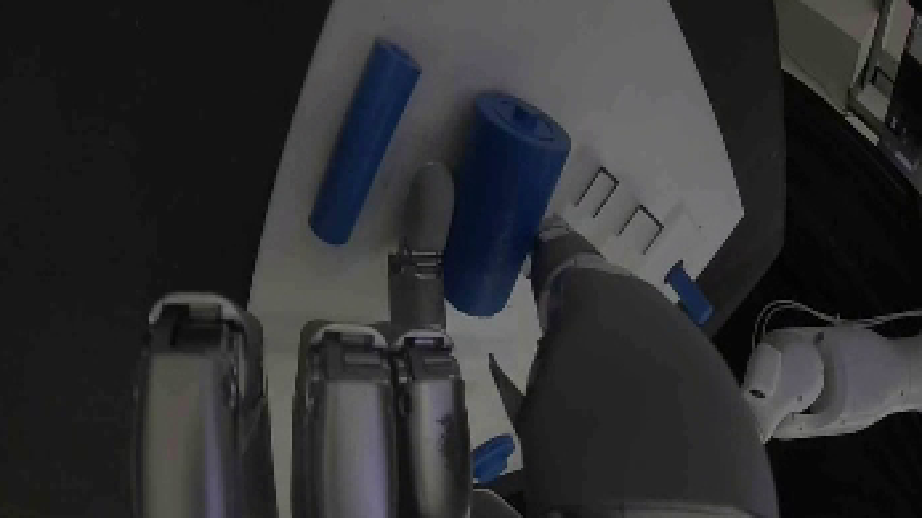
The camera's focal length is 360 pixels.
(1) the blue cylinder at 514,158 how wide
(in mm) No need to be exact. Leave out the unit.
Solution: 28
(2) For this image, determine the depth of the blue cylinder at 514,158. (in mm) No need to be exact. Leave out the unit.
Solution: 101
